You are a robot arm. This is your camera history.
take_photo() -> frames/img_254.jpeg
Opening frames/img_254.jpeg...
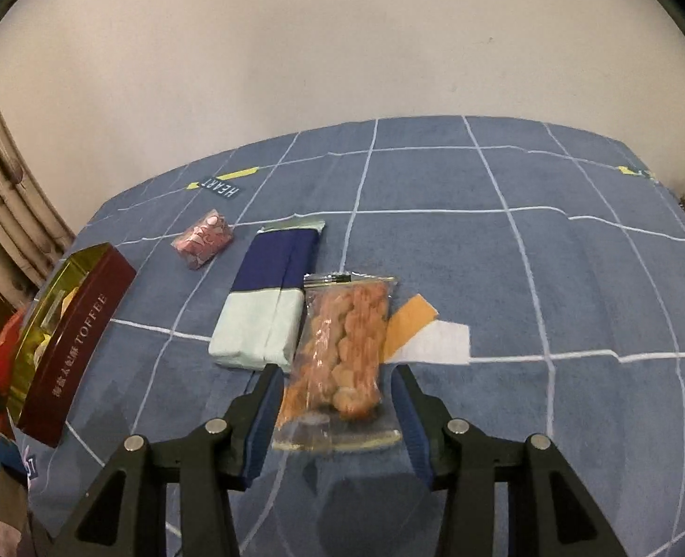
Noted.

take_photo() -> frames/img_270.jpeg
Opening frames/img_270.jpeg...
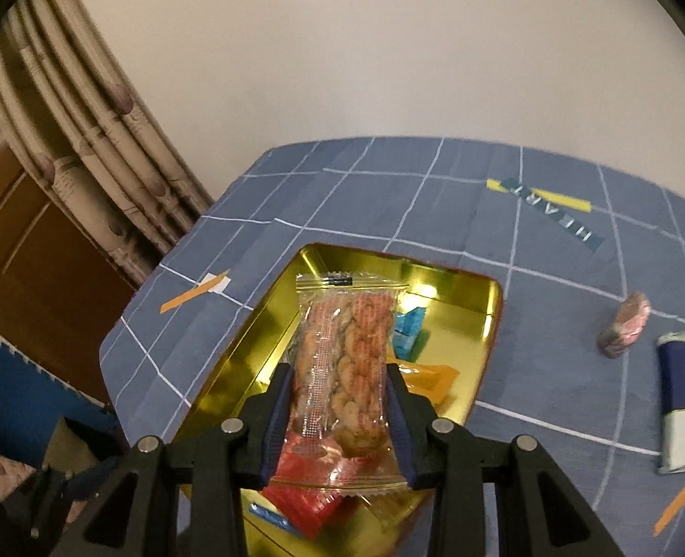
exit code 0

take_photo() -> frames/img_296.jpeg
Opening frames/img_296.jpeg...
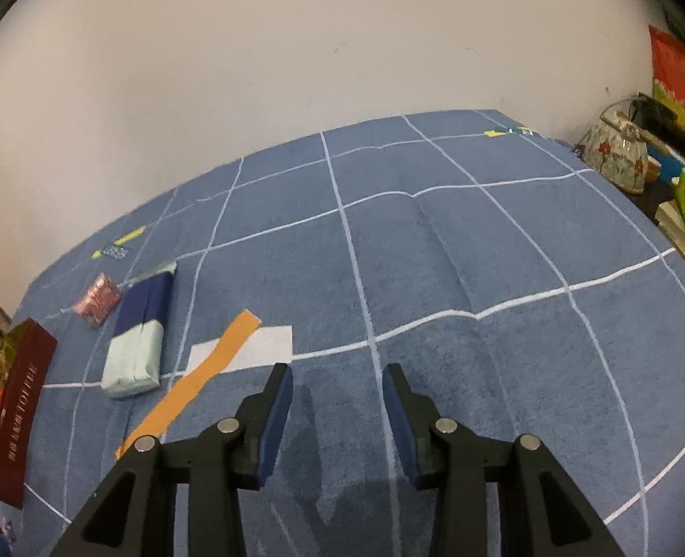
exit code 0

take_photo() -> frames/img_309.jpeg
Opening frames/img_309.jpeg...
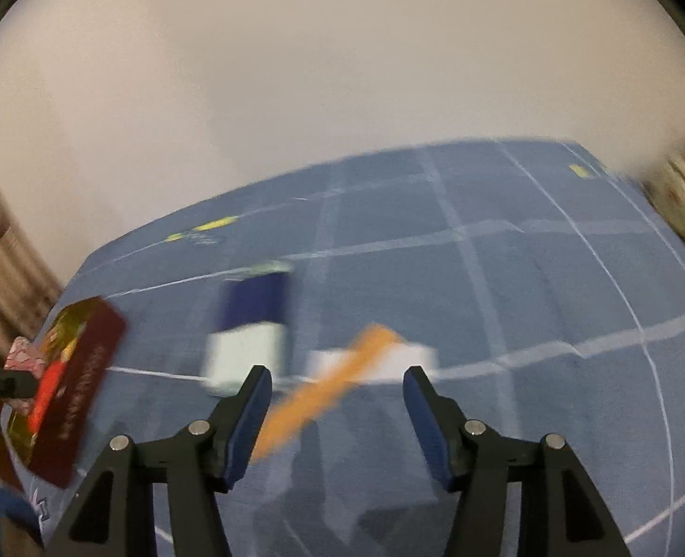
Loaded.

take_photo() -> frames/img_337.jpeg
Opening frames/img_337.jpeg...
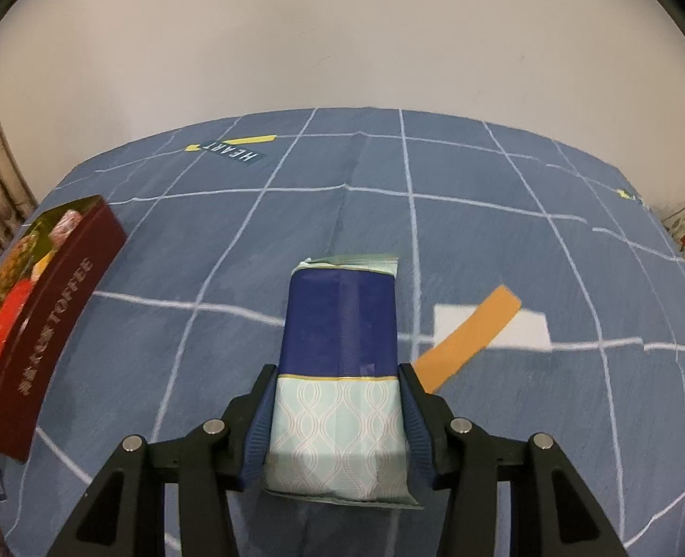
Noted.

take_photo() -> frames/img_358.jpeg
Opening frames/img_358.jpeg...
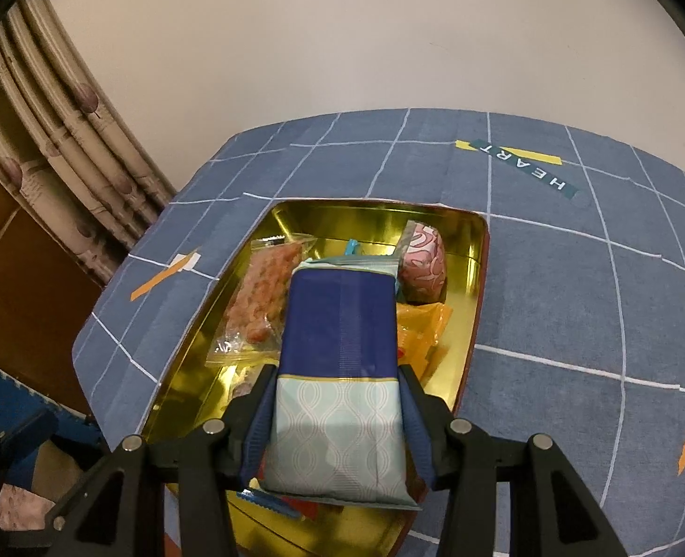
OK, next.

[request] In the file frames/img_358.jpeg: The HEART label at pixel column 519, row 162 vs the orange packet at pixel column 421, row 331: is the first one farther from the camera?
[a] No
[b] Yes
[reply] b
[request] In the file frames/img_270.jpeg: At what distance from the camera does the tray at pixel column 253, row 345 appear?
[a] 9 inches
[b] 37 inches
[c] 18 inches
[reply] a
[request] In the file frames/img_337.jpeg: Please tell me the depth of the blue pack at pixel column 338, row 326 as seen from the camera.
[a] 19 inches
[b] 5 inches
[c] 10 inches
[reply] b
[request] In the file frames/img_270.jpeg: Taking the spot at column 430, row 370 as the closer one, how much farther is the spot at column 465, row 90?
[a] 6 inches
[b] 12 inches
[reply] a
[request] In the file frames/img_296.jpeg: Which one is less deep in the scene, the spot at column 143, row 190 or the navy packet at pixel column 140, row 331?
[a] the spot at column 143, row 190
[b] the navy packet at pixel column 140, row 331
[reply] b
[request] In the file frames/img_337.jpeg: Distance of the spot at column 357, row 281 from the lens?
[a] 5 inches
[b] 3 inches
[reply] a
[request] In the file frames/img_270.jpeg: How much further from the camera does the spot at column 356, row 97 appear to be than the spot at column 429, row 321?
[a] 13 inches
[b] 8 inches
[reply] b
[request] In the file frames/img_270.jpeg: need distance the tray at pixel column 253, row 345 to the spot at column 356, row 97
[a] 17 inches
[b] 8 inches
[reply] a
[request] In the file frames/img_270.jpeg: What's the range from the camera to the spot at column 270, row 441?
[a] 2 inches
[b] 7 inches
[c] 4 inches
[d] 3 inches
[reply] d
